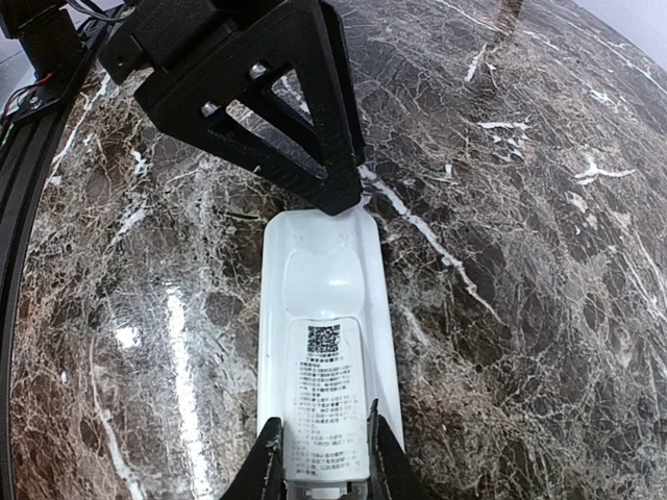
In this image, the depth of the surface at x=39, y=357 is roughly 13.6 cm.
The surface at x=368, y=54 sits 25.4 cm from the camera.
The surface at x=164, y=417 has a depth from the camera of 12.4 cm.
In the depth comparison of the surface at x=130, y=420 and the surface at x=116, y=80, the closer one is the surface at x=116, y=80.
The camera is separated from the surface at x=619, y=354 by 12.5 cm.
